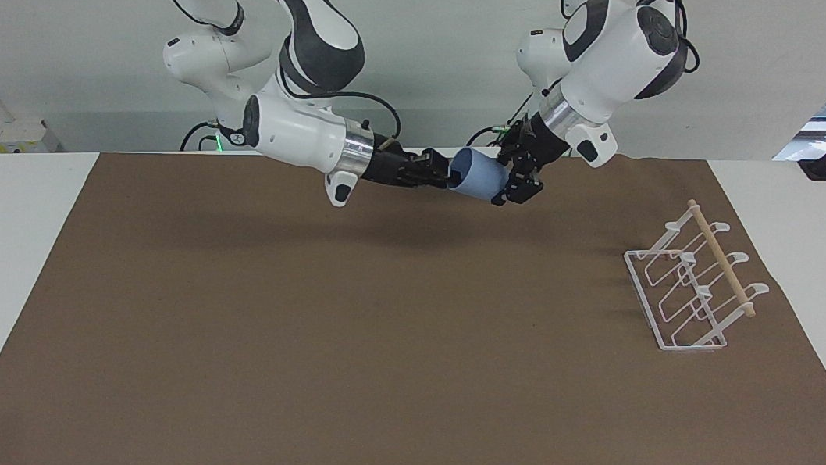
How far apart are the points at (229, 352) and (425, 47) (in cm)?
125.8
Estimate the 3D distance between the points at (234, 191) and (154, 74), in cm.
88.3
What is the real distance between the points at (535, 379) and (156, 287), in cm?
78.3
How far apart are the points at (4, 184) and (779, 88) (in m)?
2.592
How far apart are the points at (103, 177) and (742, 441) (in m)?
1.458
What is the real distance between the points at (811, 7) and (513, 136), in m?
1.561
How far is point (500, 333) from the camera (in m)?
0.960
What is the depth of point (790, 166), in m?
1.261
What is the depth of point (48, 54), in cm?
165.5
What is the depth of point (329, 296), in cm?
99.8
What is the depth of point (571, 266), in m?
1.046
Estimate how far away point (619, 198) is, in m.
1.167
